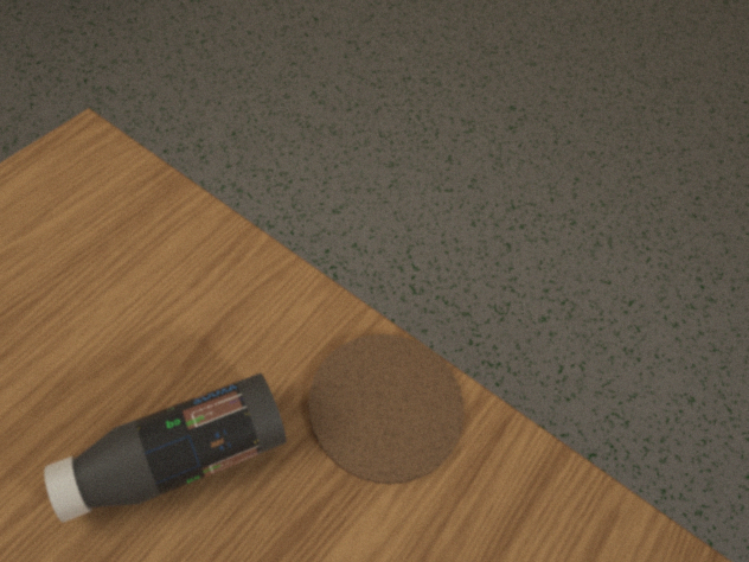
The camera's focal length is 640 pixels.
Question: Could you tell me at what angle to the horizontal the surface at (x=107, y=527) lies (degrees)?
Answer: 0°

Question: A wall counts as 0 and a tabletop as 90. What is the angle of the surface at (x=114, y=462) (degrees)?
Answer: 69°

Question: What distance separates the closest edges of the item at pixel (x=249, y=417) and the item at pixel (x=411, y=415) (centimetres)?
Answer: 1.9 cm

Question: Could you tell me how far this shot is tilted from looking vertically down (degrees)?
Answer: 34°

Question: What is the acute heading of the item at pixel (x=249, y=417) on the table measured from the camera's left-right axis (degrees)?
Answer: 26°

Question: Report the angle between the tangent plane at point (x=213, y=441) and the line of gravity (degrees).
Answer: 55°

